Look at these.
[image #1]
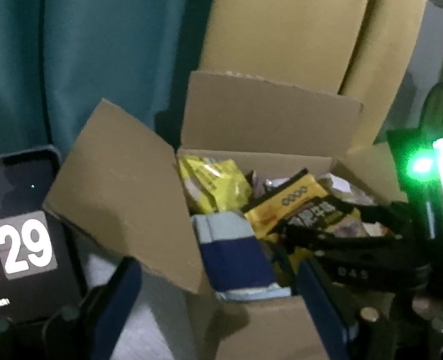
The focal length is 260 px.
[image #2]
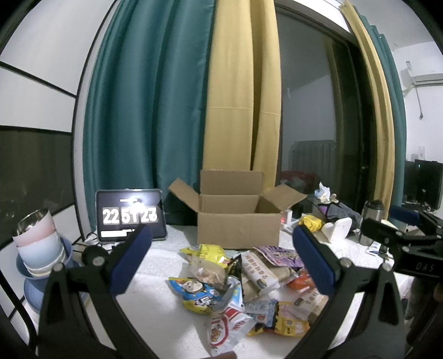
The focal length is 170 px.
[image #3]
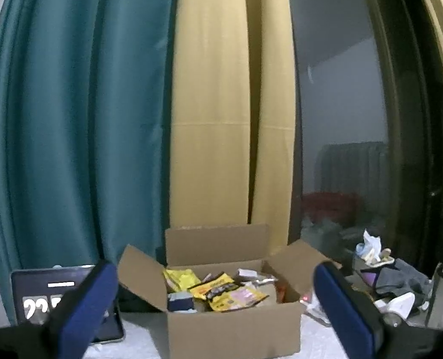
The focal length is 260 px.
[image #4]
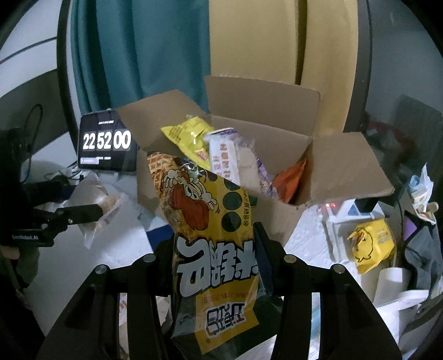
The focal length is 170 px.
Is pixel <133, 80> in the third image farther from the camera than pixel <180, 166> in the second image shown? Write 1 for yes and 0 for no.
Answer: 0
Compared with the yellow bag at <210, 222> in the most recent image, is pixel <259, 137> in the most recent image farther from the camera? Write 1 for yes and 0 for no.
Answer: 1
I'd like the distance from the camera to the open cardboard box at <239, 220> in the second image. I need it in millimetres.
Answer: 488
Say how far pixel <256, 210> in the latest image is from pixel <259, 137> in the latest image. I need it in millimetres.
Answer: 252
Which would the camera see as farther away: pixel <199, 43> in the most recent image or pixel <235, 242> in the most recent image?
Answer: pixel <199, 43> in the most recent image
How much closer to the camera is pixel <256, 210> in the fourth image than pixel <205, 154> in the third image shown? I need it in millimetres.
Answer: 420
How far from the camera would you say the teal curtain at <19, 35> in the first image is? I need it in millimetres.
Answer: 170
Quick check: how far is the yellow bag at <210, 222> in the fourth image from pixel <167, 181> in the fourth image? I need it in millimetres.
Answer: 37
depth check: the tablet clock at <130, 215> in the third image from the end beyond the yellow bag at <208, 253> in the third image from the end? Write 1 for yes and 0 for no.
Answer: 1
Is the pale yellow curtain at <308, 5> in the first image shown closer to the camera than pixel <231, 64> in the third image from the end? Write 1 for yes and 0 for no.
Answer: 1
